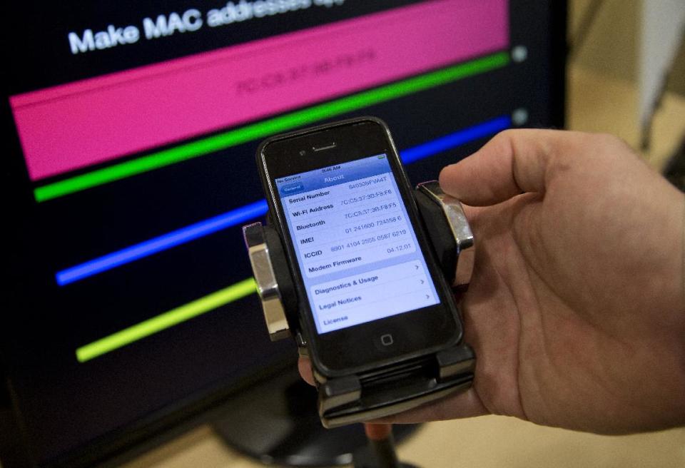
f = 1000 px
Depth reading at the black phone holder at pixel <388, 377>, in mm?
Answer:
403 millimeters
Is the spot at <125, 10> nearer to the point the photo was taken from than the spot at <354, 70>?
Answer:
yes
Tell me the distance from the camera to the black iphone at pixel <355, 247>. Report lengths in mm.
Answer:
421 millimeters
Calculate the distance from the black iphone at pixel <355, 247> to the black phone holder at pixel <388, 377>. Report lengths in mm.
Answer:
57 millimeters
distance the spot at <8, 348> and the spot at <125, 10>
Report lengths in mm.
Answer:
153 millimeters
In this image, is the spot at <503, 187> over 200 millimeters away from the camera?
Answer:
yes
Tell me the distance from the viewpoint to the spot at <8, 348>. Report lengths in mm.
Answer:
428 millimeters
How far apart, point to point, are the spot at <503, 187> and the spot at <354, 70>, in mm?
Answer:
104 millimeters
